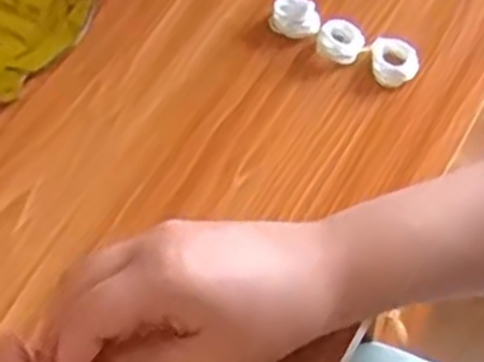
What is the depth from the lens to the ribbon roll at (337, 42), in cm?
52.2
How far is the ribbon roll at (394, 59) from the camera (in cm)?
51.7
